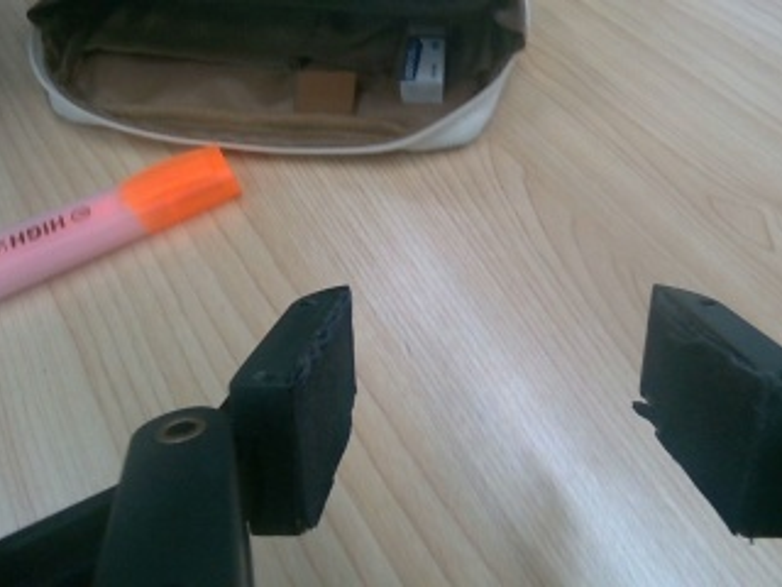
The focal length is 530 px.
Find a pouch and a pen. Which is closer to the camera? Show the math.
Pouch: at (272, 77), depth: about 23.9 cm
Pen: at (10, 260), depth: about 18.8 cm
Compare the depths: 18.8 < 23.9
Closer to the camera: pen
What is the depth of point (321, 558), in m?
0.150
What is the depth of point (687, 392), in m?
0.087
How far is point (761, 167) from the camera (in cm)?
21.9
